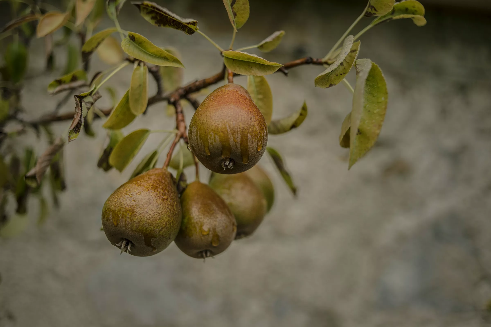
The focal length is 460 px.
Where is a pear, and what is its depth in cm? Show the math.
Pixel: (228, 131)
Edges: (228, 173), (229, 83)
Size in the image = sqrt((229 - 228)^2 + (173 - 83)^2) = 90 px
Physical size ≈ 7.0 cm
Depth = focal length * physical size / size in the image = 460 * 7.0 / 90 = 35.8 cm
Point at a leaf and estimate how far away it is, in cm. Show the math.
Pixel: (366, 109)
Edges: (350, 167), (371, 61)
Size in the image = sqrt((371 - 350)^2 + (167 - 61)^2) = 108 px
Physical size ≈ 7.8 cm
Depth = focal length * physical size / size in the image = 460 * 7.8 / 108 = 33.2 cm
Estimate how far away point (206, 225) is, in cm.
38.8
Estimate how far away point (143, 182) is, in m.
0.38
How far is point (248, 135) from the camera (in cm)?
34.6
